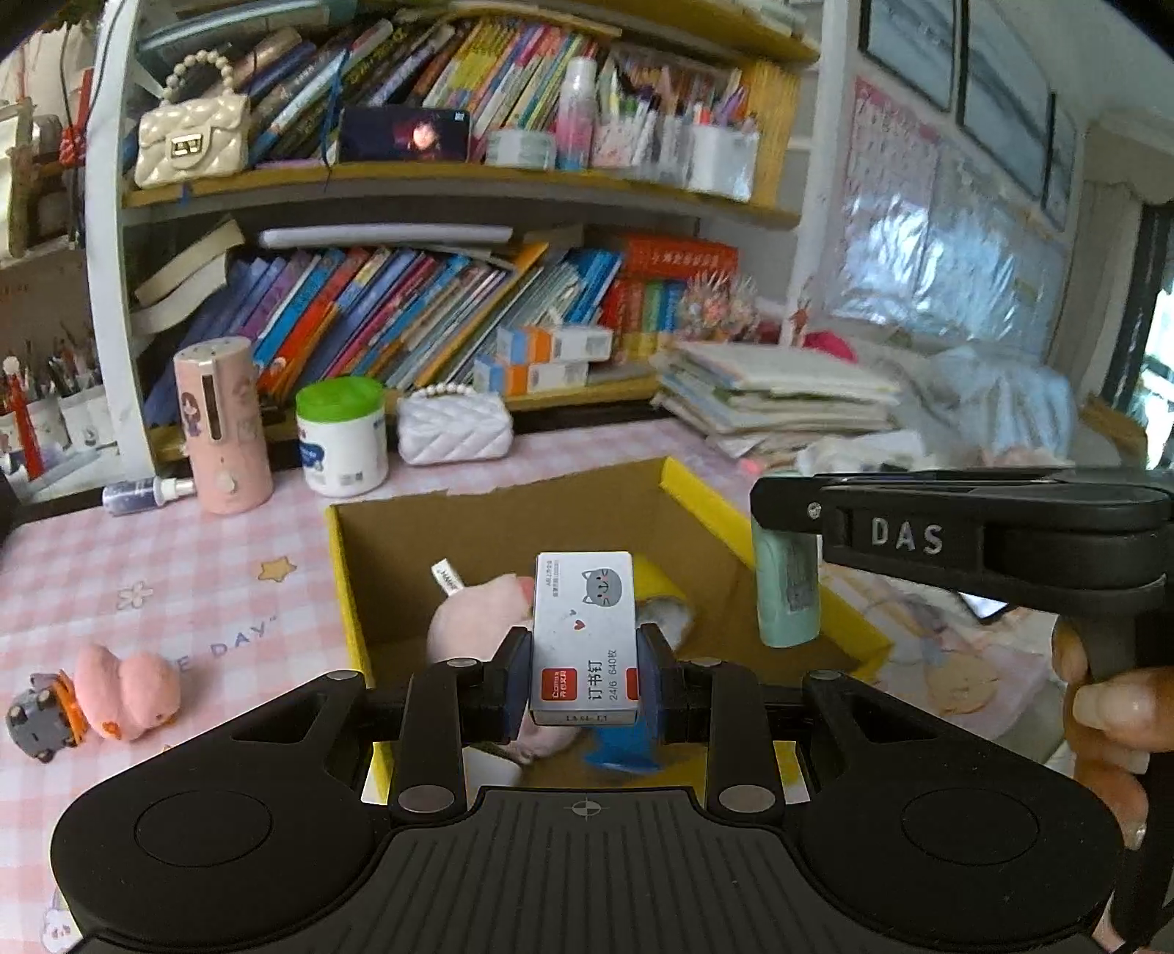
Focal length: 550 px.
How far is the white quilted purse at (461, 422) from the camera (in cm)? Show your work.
True size ≈ 12.7 cm
Endpoints: (397, 426), (511, 419)
Size in the image = √((511 − 397)² + (426 − 419)²) = 114 px
Distance = focal length × true size ÷ size in the image = 550 × 12.7 ÷ 114 = 61.3 cm
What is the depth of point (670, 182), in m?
0.625
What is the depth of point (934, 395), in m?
1.274
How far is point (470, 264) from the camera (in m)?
0.652
